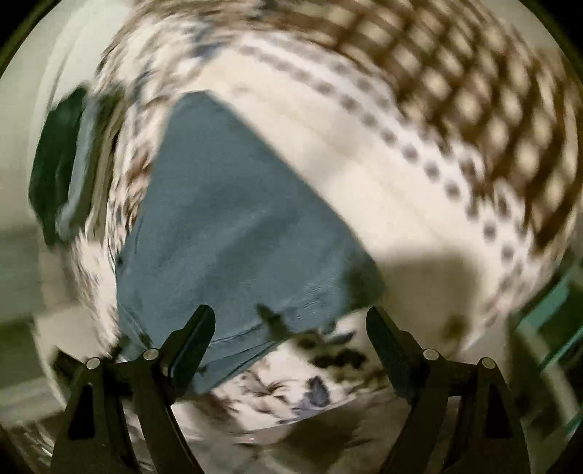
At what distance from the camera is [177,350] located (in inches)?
2.76

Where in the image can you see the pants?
[233,219]

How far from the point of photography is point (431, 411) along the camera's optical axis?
39 mm

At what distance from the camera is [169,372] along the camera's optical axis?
6.1cm

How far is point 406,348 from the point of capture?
0.227ft

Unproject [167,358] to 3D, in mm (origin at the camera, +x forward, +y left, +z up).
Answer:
(65, 45, -41)

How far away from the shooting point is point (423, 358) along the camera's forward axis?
6.3 centimetres

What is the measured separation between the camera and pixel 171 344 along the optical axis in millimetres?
74

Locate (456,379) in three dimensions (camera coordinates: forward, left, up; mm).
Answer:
(51, -58, -46)

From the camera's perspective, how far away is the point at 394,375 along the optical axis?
68mm

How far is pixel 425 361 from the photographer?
61 mm
